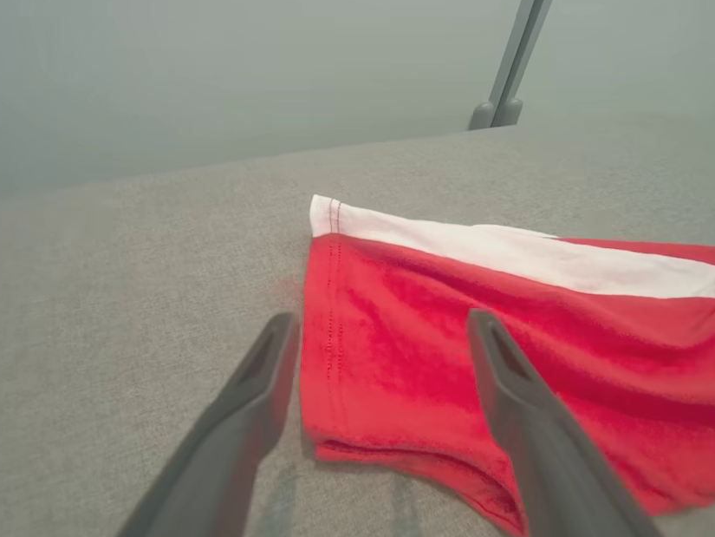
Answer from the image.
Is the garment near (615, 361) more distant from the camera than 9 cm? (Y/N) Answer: Y
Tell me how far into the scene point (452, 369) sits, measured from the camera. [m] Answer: Roughly 0.200 m
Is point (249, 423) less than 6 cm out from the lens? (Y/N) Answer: N
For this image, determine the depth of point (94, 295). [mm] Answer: Roughly 233 mm
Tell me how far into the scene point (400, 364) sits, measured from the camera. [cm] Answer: Roughly 20.5 cm
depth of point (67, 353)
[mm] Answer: Roughly 208 mm
